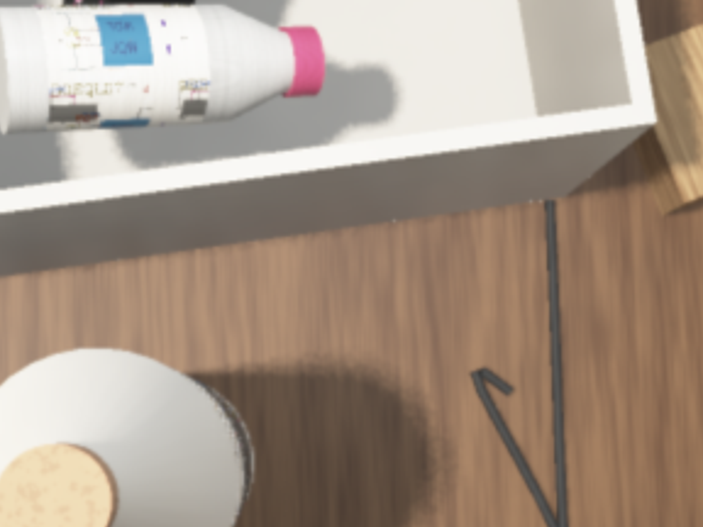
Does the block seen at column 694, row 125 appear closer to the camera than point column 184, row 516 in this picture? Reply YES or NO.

NO

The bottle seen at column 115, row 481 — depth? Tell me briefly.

It's about 35.9 cm away.

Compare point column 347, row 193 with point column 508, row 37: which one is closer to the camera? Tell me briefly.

Going with point column 347, row 193.

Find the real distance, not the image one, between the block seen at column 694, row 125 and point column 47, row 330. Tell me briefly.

Just about 32.9 cm.

